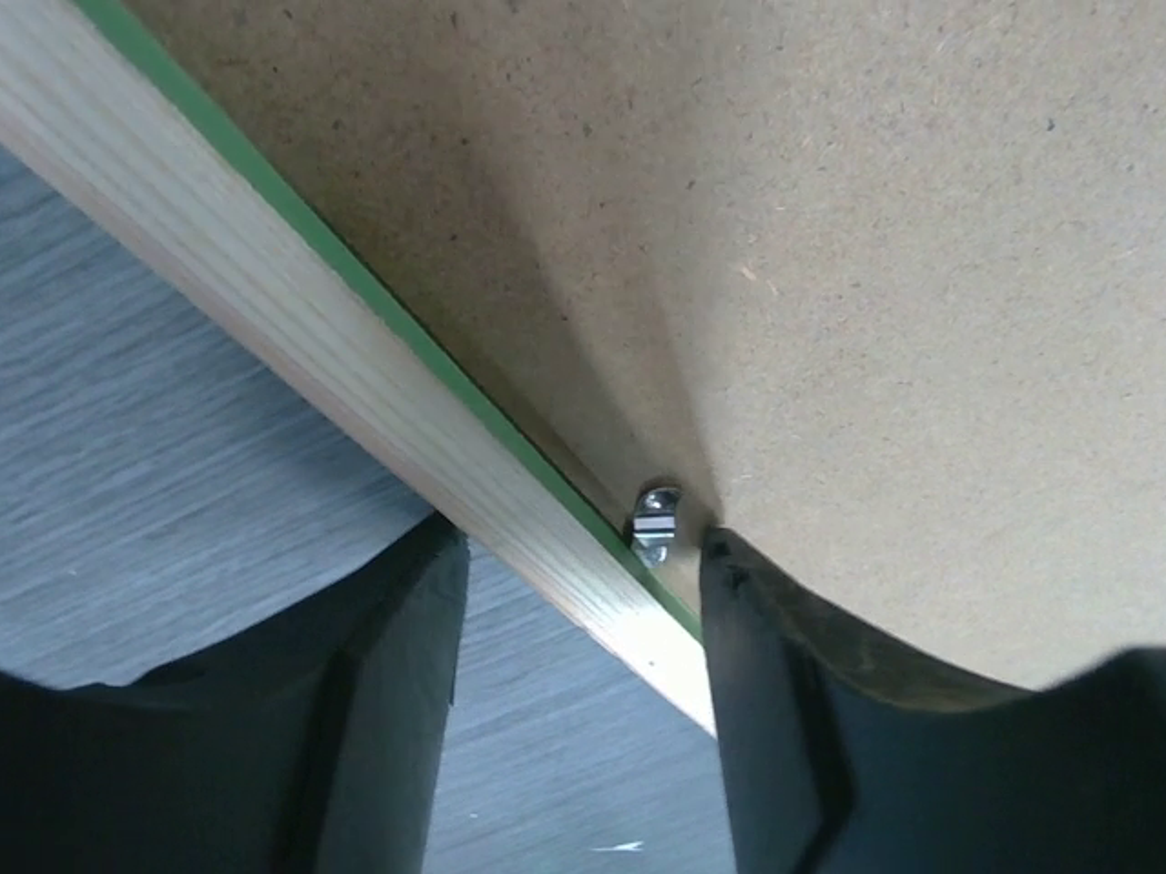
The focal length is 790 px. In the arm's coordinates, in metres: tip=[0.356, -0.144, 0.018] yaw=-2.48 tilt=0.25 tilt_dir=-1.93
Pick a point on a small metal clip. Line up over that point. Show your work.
Small metal clip: at (649, 532)
Spot straight below the gripper: (576, 535)
Error right in the picture ≈ 0.012 m
Error up in the picture ≈ 0.003 m
Picture right, in the arm's axes = (cos(yaw), sin(yaw)) = (cos(-2.48), sin(-2.48)) = (-0.789, -0.614)
Picture up, in the arm's axes = (-sin(yaw), cos(yaw)) = (0.614, -0.789)
Move = error right × picture right + error up × picture up = 0.012 × (-0.789, -0.614) + 0.003 × (0.614, -0.789) = (-0.008, -0.010) m
Goal = tip + move = (0.356, -0.144) + (-0.008, -0.010) = (0.348, -0.154) m
Length of the move = √((-0.008)² + (-0.010)²) = 0.013 m
Lined up before the move (within 0.02 m)? 0.013 < 0.02, so yes
